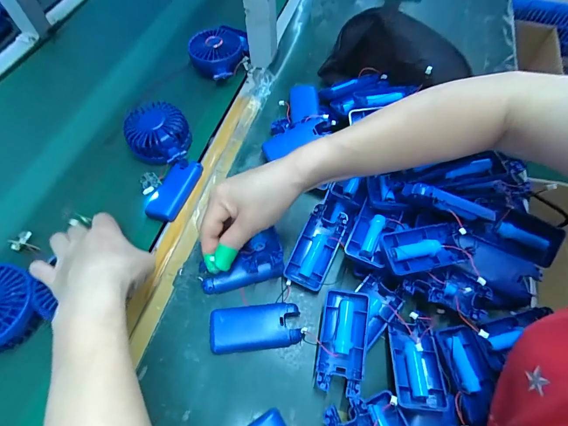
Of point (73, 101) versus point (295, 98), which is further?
point (73, 101)

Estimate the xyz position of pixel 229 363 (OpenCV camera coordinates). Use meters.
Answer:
(-0.056, 0.156, 0.345)

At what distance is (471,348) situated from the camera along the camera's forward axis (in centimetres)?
34.2

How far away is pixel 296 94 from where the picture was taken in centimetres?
50.7

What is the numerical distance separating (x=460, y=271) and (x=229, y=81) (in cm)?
43.1

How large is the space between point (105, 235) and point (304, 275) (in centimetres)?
20.8

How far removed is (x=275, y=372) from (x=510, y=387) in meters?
0.206

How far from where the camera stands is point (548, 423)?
0.215 meters

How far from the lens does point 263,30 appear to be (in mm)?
499

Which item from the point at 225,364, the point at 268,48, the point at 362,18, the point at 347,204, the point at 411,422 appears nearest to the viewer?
the point at 411,422

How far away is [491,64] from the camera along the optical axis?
57.0cm

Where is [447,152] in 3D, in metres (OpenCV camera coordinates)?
(0.159, -0.059, 0.324)

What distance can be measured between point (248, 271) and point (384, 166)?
184 millimetres

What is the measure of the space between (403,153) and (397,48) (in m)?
0.238

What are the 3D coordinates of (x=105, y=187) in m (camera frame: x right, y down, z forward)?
(-0.257, -0.037, 0.480)

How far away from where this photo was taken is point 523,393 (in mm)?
240

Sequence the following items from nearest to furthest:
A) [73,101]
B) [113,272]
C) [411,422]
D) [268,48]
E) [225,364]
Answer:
1. [113,272]
2. [411,422]
3. [225,364]
4. [268,48]
5. [73,101]

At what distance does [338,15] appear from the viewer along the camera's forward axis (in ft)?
2.134

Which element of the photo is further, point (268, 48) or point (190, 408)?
point (268, 48)

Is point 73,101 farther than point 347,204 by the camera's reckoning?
Yes

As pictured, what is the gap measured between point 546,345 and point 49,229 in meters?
0.599

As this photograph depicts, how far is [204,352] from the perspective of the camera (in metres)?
0.345

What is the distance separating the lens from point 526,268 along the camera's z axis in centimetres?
34.6
